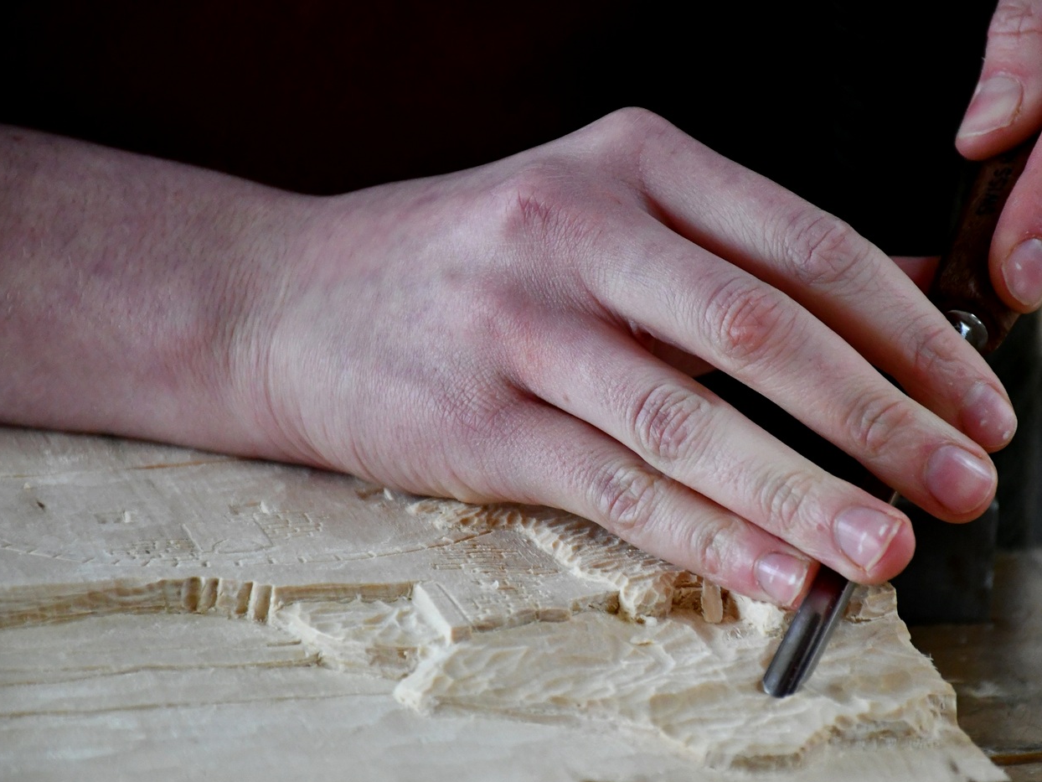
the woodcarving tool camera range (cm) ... 35.2
